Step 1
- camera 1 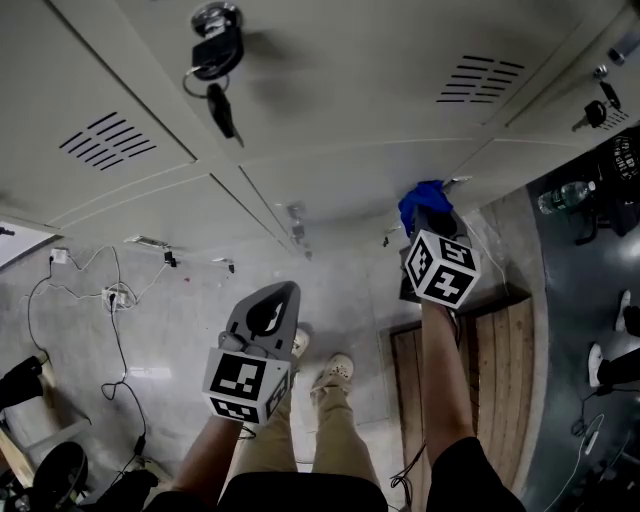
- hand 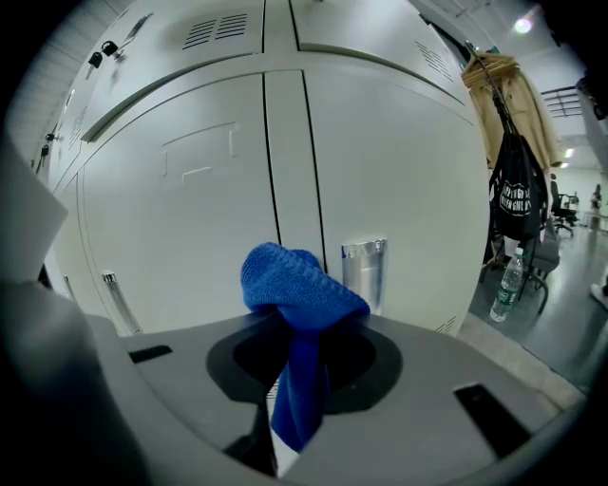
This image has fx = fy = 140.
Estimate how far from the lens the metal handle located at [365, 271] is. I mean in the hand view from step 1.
114 millimeters.

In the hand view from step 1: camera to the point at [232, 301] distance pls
105 millimeters.

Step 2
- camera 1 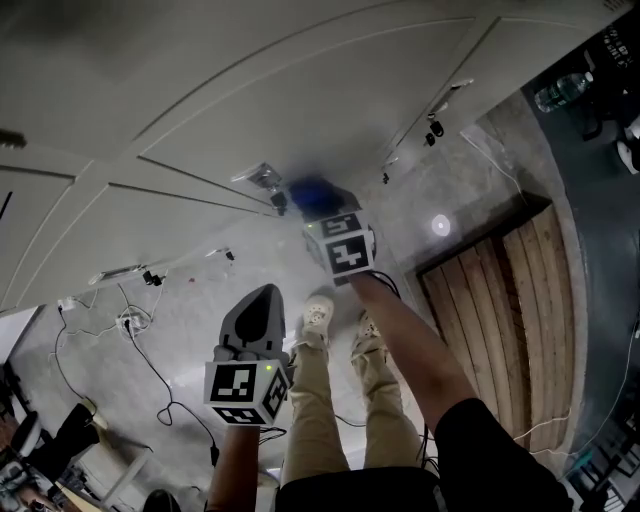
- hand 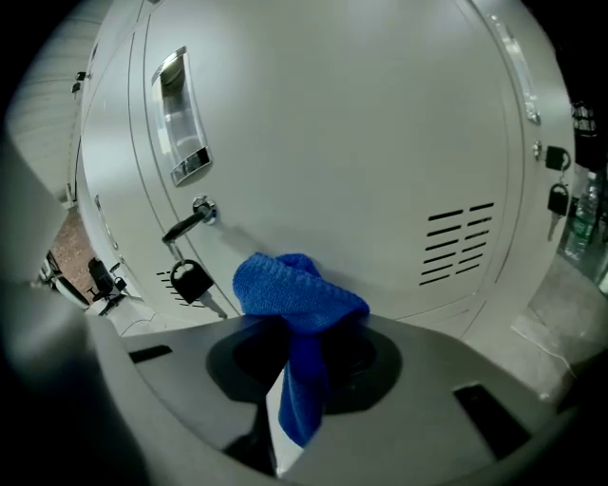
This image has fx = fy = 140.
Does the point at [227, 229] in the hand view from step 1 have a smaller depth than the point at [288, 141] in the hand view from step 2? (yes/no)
No.

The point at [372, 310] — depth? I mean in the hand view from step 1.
125 millimeters.

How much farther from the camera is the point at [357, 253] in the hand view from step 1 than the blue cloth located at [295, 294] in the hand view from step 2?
36 millimeters.

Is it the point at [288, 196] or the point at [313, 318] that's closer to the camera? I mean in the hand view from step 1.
The point at [313, 318].

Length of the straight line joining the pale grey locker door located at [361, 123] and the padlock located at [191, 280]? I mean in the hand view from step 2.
127 millimeters.

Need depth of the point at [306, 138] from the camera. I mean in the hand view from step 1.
88 millimeters.

